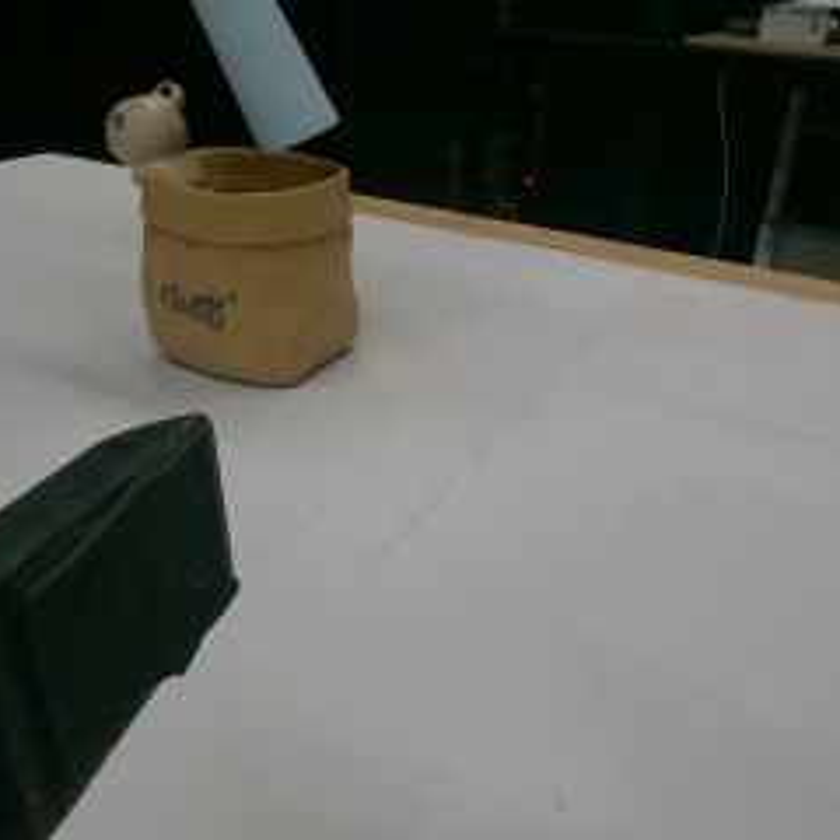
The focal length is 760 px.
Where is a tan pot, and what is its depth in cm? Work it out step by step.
Location: (250, 288)
Edge pixels: (144, 269), (347, 263)
Span in pixels = √((347 - 144)² + (269 - 263)²) = 203 px
True span ≈ 7.7 cm
Distance = focal length · true span / span in pixels = 760 · 7.7 / 203 = 28.8 cm
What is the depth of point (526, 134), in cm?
200.0
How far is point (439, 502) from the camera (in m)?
0.241
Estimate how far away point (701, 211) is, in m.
1.705
